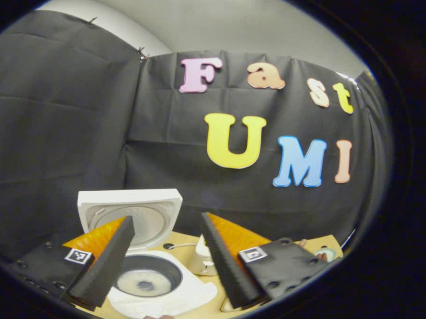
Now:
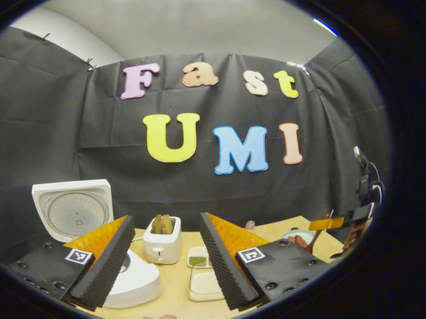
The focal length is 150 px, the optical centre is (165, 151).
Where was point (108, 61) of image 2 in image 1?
[162, 52]
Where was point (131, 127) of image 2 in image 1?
[190, 124]
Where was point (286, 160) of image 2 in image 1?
[336, 178]
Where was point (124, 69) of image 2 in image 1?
[183, 61]
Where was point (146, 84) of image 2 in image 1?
[208, 79]
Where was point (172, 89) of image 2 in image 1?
[237, 88]
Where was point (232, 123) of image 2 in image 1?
[296, 133]
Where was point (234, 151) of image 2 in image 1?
[294, 163]
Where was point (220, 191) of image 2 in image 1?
[273, 204]
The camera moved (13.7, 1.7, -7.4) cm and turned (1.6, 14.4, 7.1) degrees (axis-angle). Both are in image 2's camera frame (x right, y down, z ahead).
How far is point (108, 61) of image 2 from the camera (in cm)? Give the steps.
Same point in image 1: (162, 52)
Lens distortion: too large to triangulate
Depth by eye ≈ 181.7 cm
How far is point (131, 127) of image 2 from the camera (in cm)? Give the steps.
Same point in image 1: (190, 124)
Lens distortion: too large to triangulate
Depth by eye ≈ 95.3 cm
